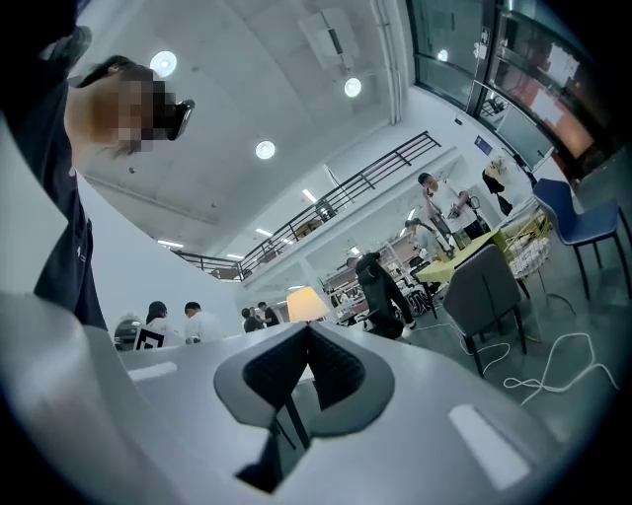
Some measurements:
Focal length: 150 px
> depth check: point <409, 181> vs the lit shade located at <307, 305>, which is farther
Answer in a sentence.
As for point <409, 181> and the lit shade located at <307, 305>, the farther away is point <409, 181>.
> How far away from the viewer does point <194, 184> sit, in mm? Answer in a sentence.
In this image, the depth of point <194, 184> is roughly 3898 mm.
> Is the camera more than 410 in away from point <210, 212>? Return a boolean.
False
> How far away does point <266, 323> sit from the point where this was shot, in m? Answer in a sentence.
The distance between the lens and point <266, 323> is 3.437 m.
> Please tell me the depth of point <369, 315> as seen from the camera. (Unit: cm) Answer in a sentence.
Measured from the camera, point <369, 315> is 121.4 cm away.
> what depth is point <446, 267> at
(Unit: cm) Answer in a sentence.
The range from the camera to point <446, 267> is 103.3 cm.
